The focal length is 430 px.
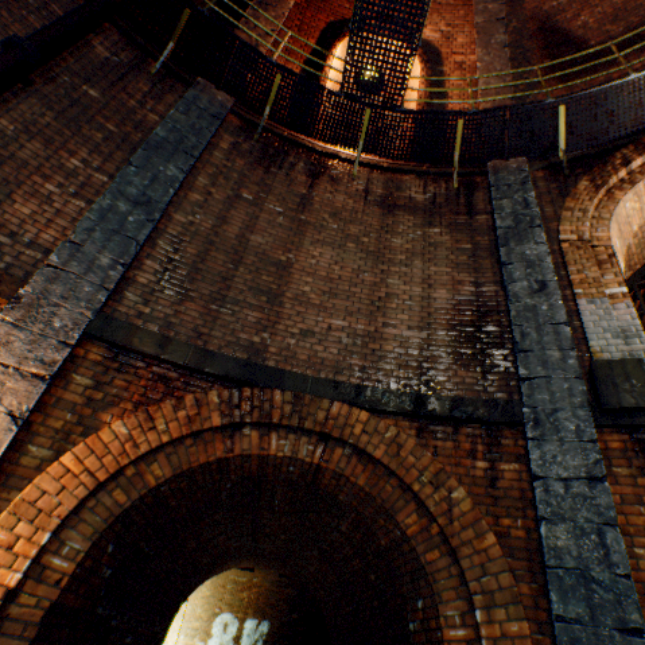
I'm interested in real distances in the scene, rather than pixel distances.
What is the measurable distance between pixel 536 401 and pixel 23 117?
6.90 m

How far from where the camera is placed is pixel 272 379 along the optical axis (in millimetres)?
5011

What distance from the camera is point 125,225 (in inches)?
210

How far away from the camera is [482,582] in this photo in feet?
12.4

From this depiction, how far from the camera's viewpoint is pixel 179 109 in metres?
6.81

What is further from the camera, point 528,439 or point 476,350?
point 476,350

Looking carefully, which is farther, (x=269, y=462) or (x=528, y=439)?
(x=269, y=462)

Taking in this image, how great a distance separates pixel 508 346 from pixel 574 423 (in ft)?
4.15

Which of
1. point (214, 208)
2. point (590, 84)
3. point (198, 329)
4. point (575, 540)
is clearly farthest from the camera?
point (590, 84)

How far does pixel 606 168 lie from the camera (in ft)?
21.7

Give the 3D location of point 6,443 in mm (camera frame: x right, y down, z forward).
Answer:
(-2615, 1000, 3788)

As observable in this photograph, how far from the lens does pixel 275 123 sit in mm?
7887

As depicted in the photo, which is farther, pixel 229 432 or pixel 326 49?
pixel 326 49

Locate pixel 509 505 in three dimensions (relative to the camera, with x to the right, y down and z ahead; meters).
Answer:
(1.88, 1.82, 4.26)

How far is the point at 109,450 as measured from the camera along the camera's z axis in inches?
162

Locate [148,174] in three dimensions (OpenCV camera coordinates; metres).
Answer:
(-2.32, -2.00, 5.89)

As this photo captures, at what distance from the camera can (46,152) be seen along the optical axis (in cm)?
540

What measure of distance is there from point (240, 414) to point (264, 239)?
9.20 ft

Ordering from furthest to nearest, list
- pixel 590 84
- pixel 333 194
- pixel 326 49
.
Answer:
pixel 326 49 → pixel 590 84 → pixel 333 194

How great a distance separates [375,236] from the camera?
22.6 ft

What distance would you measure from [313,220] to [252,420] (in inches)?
140

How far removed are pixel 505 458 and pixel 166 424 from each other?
3528 millimetres

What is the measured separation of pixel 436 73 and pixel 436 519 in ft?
30.4
